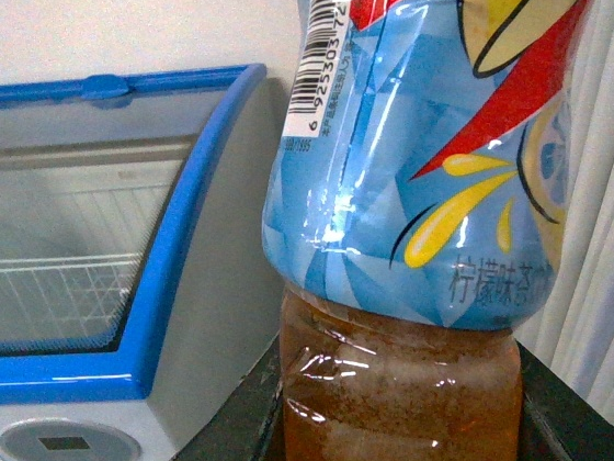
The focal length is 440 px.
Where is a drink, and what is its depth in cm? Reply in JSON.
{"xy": [417, 180], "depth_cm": 6.3}
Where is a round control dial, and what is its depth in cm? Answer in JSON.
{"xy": [66, 443], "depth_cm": 41.0}
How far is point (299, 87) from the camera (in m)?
0.072
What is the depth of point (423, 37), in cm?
6.2
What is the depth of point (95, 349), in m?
0.381
